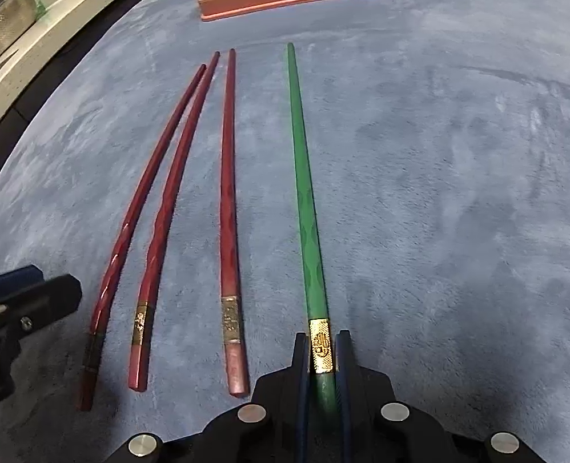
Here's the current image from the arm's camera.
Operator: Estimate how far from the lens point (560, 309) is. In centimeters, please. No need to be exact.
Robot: 10 cm
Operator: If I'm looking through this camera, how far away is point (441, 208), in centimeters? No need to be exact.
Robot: 14 cm
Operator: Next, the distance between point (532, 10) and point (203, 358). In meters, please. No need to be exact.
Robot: 0.36 m
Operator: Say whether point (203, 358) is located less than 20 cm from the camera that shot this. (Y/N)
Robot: Y
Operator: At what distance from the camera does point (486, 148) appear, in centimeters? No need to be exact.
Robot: 15 cm
